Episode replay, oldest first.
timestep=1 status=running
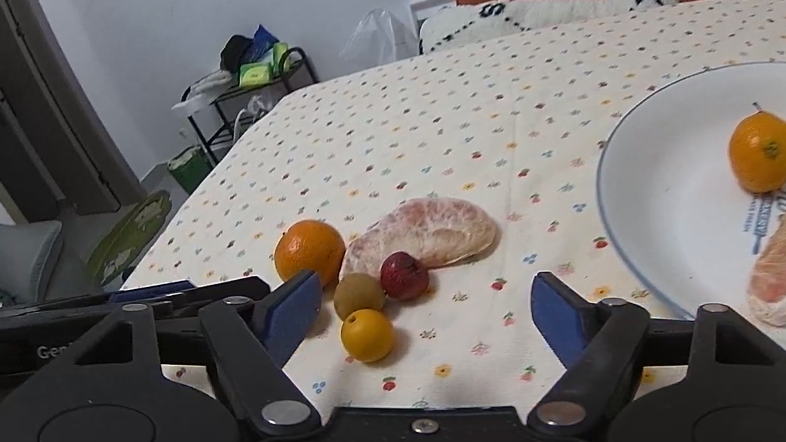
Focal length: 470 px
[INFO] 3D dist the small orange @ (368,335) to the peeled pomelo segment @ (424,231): 7 centimeters
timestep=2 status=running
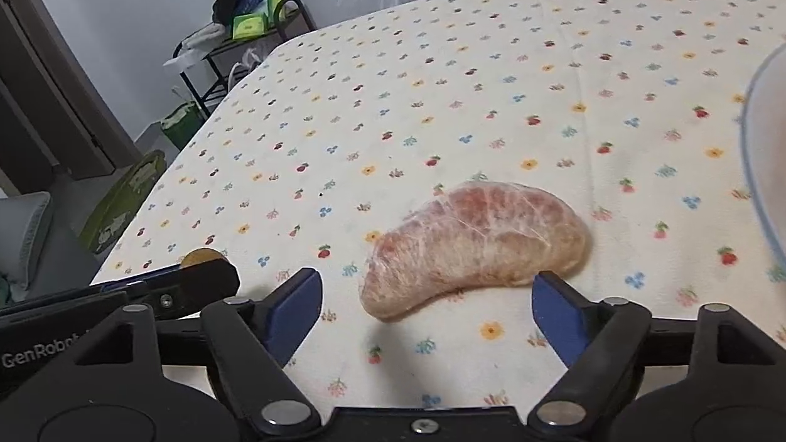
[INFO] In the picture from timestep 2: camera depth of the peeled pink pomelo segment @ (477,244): 18 centimeters
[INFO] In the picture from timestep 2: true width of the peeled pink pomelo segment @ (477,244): 4 centimeters
